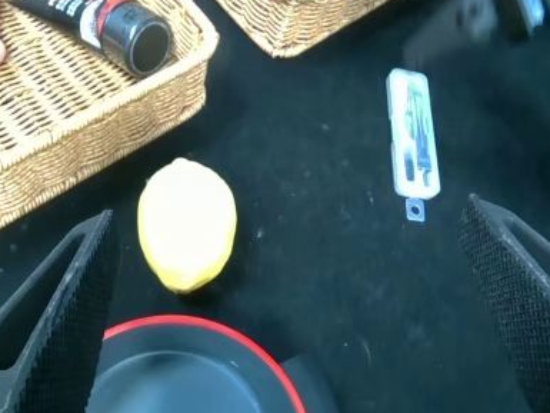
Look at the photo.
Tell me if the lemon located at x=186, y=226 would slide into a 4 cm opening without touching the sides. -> no
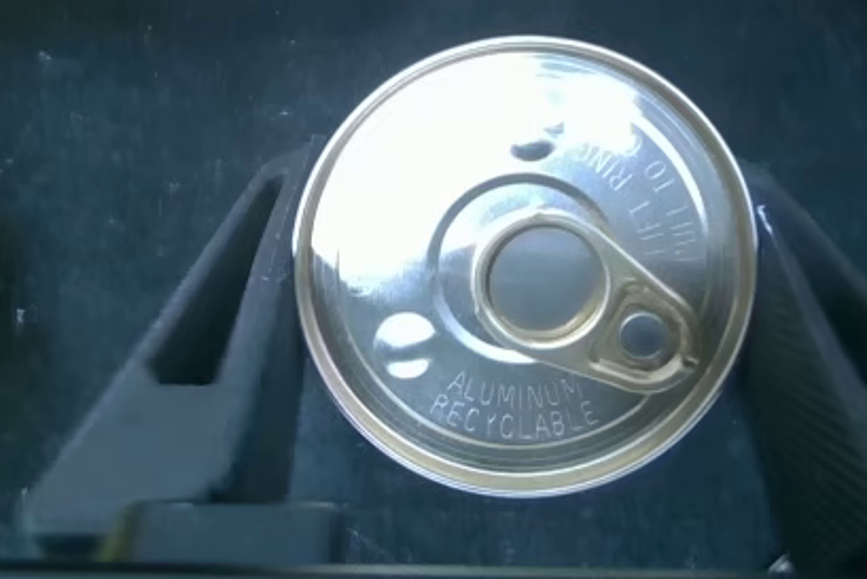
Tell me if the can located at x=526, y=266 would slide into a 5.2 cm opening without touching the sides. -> no
